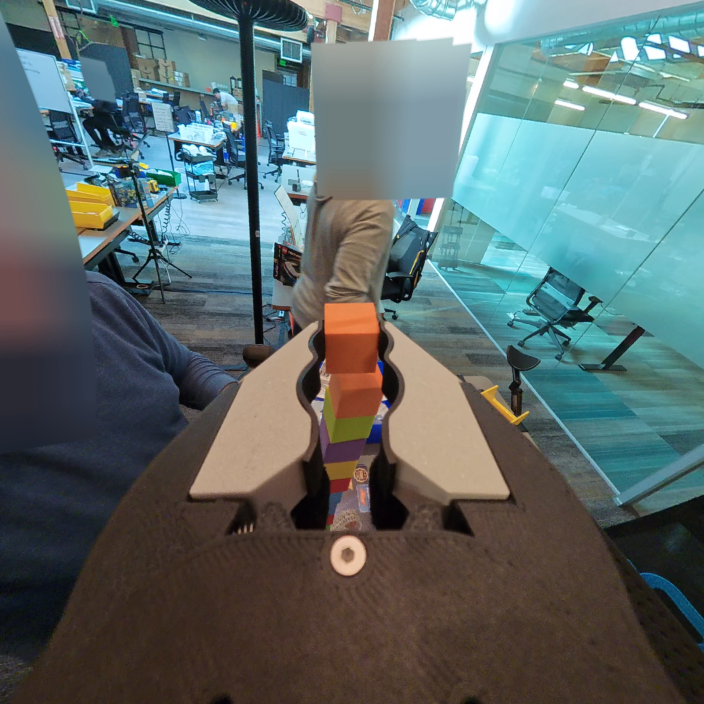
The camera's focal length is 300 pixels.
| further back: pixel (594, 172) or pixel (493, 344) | pixel (493, 344) |
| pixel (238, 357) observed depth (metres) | 2.38 |
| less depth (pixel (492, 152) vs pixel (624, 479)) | pixel (624, 479) |
